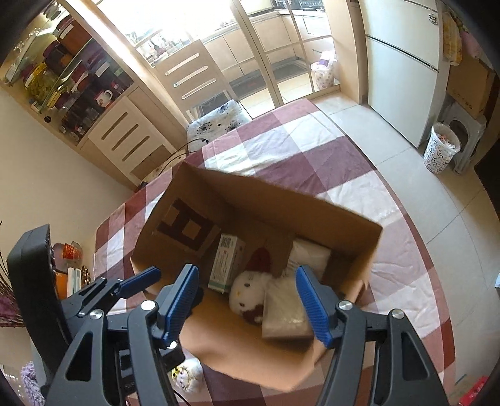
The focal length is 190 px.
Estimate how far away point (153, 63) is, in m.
0.80
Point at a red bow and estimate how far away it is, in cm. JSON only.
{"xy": [253, 315], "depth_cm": 23.4}
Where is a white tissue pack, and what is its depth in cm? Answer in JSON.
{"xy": [282, 307], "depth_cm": 21.5}
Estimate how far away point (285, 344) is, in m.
0.19
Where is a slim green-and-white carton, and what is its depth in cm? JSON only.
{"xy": [226, 263], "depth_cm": 28.8}
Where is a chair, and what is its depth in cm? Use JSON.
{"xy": [215, 118], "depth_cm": 104.3}
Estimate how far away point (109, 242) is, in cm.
50.7
